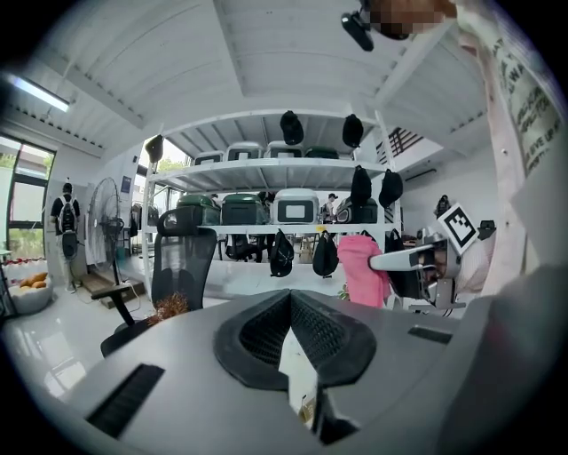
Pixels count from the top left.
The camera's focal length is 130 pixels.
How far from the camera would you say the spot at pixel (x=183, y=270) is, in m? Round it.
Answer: 0.61 metres, roughly.
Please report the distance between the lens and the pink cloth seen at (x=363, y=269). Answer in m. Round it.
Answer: Roughly 0.21 metres from the viewpoint.
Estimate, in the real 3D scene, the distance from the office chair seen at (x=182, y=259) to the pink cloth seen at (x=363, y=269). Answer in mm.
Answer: The distance is about 845 millimetres.
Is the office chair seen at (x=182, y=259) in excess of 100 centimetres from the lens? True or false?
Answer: False
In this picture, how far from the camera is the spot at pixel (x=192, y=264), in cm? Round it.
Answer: The spot at pixel (x=192, y=264) sits about 62 centimetres away.
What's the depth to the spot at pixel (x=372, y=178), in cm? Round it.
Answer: 95 centimetres.
